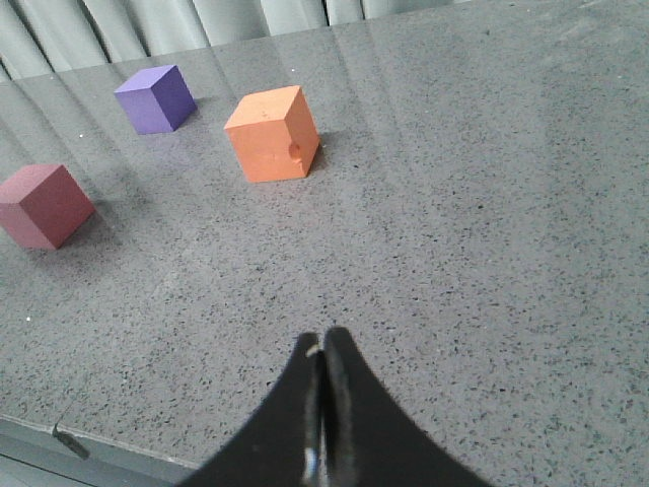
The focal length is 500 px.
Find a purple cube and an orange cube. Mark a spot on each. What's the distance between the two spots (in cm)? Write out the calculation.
Purple cube: pixel (156, 100), depth ≈ 59.4 cm
Orange cube: pixel (271, 131), depth ≈ 43.0 cm
Offset in the image plane ≈ 16.6 cm
Depth offset = 59.4 - 43.0 = 16.4 cm
Total distance = sqrt(offset in the image plane^2 + depth offset^2) = sqrt(16.6^2 + 16.4^2) = 23.3 cm
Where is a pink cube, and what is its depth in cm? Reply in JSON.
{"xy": [44, 203], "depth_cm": 47.0}
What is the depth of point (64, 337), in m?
0.384
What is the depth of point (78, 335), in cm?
38.1
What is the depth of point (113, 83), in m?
0.826
